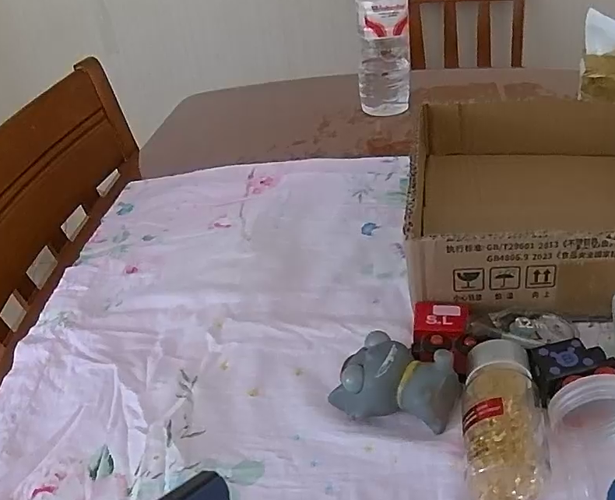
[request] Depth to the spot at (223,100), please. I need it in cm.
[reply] ~85.6 cm
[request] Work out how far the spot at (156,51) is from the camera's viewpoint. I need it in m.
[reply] ~1.534 m
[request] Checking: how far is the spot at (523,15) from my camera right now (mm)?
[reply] ~1285 mm
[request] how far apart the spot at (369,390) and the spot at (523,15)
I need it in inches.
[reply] ~49.7 in
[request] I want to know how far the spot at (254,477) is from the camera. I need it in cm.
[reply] ~32.4 cm
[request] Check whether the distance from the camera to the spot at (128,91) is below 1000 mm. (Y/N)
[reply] N
